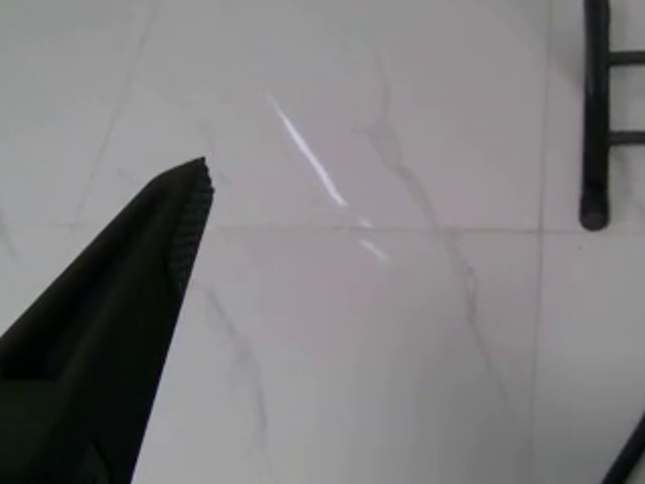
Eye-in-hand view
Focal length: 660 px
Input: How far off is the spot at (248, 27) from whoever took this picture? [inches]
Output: It's roughly 48.8 inches from the lens.
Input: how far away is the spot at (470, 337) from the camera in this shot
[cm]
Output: I'd estimate 87.3 centimetres.
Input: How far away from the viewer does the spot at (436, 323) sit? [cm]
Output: About 89.7 centimetres.
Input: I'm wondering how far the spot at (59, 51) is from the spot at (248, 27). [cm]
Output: Roughly 42.9 centimetres in a straight line.
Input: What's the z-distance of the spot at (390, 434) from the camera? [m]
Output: 0.864 metres, roughly.
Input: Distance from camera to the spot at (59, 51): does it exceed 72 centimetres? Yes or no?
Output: yes
